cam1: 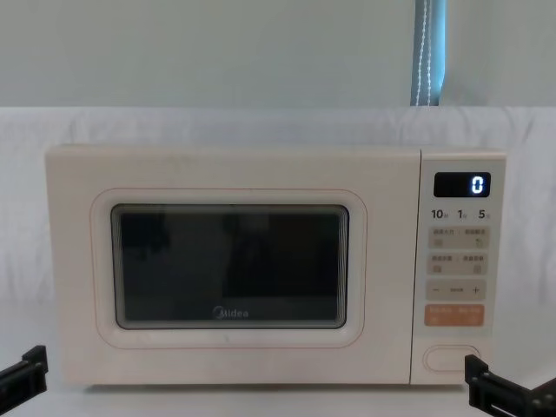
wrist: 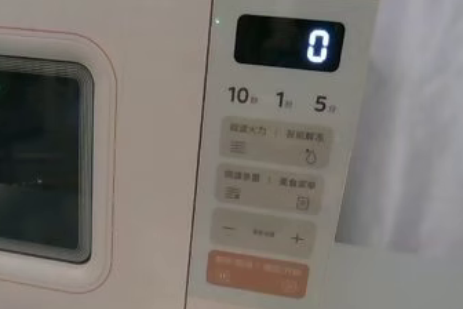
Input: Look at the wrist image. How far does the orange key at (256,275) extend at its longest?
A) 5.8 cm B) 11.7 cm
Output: A)
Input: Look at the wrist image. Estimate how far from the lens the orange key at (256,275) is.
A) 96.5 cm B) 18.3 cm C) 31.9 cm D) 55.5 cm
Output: C)
